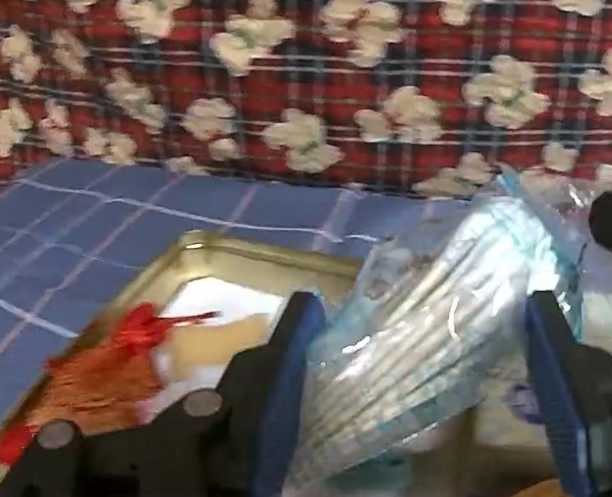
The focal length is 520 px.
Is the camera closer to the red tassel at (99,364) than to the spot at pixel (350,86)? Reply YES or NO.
YES
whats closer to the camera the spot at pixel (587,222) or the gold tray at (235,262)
spot at pixel (587,222)
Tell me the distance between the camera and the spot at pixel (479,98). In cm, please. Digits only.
43.3
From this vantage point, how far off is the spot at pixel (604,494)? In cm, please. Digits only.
6.1
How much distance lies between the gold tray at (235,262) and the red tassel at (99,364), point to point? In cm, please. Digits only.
15.4
